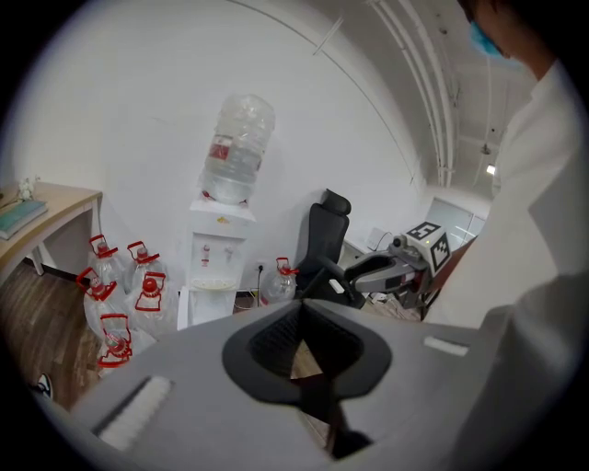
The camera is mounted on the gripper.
The estimated depth of the point at (210, 123) from the camera is 55 cm.
The z-distance from the camera to the point at (224, 244) is 61 cm.
From where the picture was taken, the point at (360, 164) is about 118 cm away.
